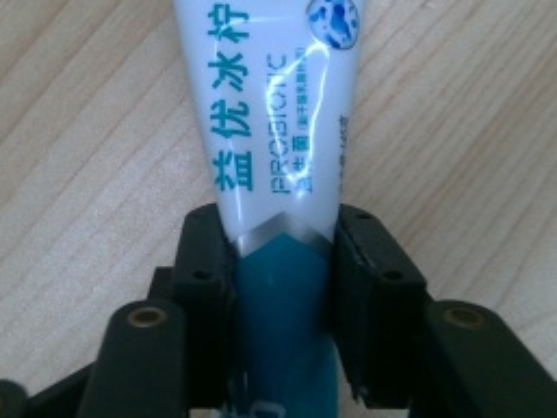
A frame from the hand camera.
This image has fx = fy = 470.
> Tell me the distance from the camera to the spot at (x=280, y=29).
It's about 0.086 m away.
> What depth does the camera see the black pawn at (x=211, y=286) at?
I can't see the black pawn here.
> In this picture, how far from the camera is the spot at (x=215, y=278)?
Around 0.074 m.
